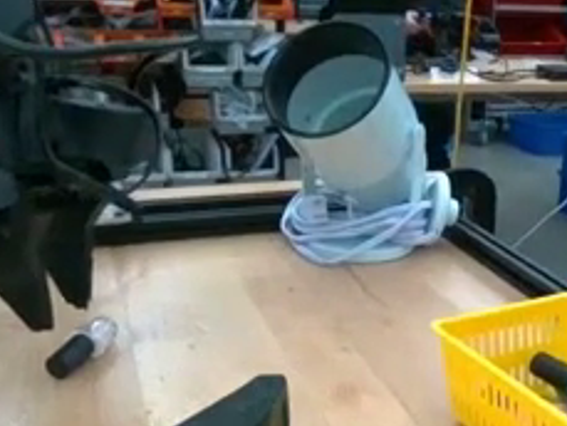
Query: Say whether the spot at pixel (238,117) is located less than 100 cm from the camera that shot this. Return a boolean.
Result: false
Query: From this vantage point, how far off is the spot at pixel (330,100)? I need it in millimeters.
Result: approximately 696 mm
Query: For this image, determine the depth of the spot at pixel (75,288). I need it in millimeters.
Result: approximately 536 mm
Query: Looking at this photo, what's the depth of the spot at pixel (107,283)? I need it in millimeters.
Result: approximately 649 mm
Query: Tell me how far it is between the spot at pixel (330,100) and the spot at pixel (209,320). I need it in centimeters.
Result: approximately 22.9 cm
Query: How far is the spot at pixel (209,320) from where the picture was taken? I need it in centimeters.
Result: approximately 57.6 cm
